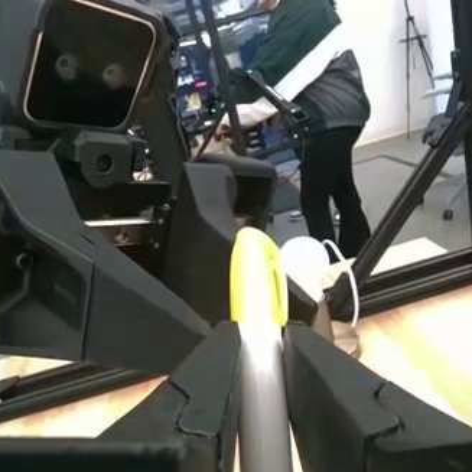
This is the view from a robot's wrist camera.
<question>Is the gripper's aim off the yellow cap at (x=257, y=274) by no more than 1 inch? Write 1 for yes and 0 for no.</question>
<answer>1</answer>
